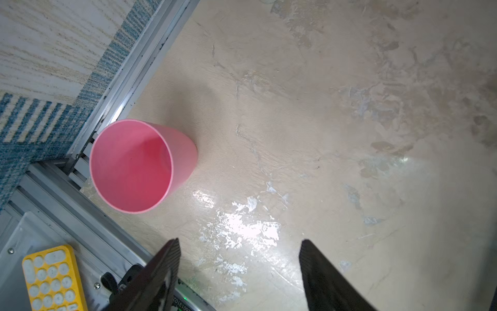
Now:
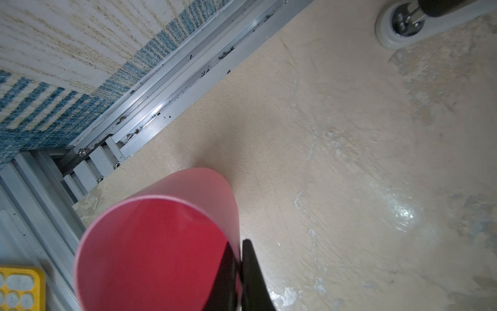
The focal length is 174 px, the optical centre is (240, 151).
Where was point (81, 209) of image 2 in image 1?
[87, 190]
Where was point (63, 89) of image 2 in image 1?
[50, 103]
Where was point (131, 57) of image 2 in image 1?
[95, 67]
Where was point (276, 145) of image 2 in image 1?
[211, 96]
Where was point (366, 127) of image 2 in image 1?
[269, 63]
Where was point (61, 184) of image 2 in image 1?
[68, 182]
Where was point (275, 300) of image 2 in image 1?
[242, 209]
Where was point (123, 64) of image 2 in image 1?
[90, 74]
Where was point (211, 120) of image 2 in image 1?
[162, 93]
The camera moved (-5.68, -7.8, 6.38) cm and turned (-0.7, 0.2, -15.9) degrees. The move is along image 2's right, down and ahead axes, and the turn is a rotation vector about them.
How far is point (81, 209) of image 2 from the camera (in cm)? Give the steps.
Match in image 1: (87, 190)
Lens distortion: small
Without the rotation = (87, 190) rotated by (0.7, -0.2, 15.9) degrees = (82, 144)
Disparity in y = 144 - 209 = -65 px
Pixels from centre = 144 - 151 = -7 px
Depth = (focal length * move down - pixels from centre * move ahead) / disparity = (174 * (-7.8) - (-7) * 6.38) / (-65) = (-1357.2 - (-44.66)) / (-65) = -1312.54 / (-65) = 20.2 cm
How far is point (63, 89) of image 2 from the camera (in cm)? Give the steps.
Match in image 1: (50, 103)
Lens distortion: small
Without the rotation = (50, 103) rotated by (0.7, -0.2, 15.9) degrees = (69, 50)
Disparity in y = 50 - 89 = -39 px
Pixels from centre = 50 - 151 = -101 px
Depth = (focal length * move down - pixels from centre * move ahead) / disparity = (174 * (-7.8) - (-101) * 6.38) / (-39) = (-1357.2 - (-644.38)) / (-39) = -712.82 / (-39) = 18.3 cm
